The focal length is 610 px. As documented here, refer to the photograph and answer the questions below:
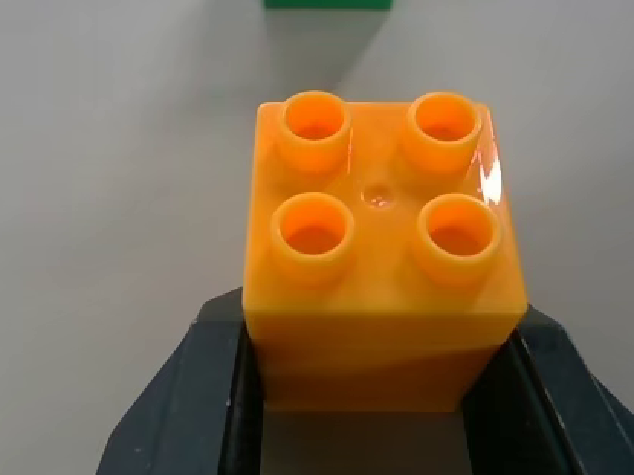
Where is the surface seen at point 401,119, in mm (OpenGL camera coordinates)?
(12, 17, -86)

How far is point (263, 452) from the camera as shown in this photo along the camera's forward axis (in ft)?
0.259

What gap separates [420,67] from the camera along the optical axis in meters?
0.129

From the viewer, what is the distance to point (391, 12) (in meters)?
0.139

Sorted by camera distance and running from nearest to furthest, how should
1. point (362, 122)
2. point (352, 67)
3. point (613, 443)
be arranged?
point (613, 443) → point (362, 122) → point (352, 67)

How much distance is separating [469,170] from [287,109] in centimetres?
2.6

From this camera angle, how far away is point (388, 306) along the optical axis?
6.9 centimetres

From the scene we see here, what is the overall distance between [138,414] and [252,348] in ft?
0.059

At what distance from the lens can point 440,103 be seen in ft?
0.269

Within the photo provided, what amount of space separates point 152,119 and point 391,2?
0.199 feet

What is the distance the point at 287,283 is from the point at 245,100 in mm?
68

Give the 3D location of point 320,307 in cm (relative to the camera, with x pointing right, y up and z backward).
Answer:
(0.0, -0.8, -6.9)

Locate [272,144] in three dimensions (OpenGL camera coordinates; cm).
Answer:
(-0.6, 1.3, -8.4)

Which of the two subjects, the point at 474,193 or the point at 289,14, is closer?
the point at 474,193

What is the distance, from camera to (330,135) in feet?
0.276

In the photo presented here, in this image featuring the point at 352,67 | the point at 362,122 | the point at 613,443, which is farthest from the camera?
the point at 352,67

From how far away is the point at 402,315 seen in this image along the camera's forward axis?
0.069 m

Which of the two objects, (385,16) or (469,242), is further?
(385,16)

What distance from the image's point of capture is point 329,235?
0.244 feet

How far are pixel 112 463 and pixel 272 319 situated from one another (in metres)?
0.023

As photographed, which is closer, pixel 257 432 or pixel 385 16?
pixel 257 432

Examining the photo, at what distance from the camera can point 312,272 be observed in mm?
68
